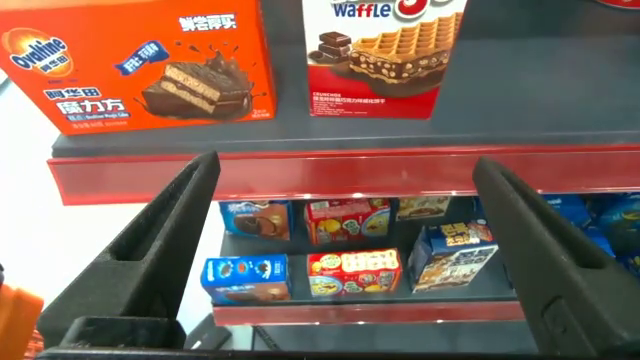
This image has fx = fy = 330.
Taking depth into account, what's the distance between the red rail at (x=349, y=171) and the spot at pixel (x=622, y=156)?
8.4 in

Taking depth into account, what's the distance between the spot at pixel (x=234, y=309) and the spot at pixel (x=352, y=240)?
9.4 in

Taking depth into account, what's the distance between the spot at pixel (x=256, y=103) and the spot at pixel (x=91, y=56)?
4.2 in

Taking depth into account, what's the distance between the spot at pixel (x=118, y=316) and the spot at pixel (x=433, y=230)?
18.1 in

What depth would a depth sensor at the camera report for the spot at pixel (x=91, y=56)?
8.0 in

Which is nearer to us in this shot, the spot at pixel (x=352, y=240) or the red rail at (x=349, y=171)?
the red rail at (x=349, y=171)

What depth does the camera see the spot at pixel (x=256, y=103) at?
9.9 in

